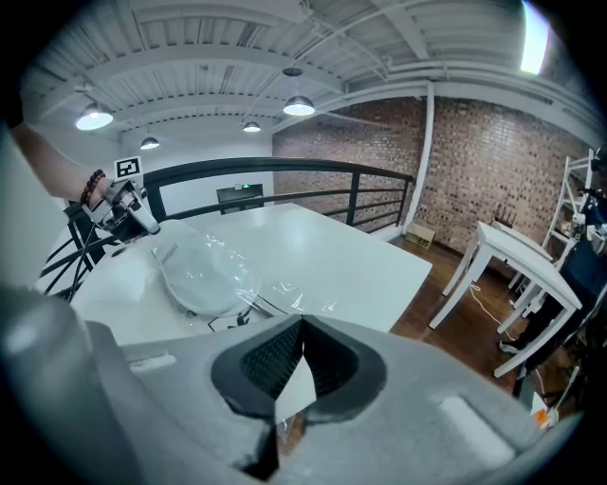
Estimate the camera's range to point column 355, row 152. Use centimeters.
261.9 centimeters
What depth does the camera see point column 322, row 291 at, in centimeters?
20.9 centimeters
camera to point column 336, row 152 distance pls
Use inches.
117.6 inches
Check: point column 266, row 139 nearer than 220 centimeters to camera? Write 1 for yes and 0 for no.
0
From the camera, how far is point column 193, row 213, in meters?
0.615 meters
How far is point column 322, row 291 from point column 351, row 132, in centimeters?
349.1 centimeters
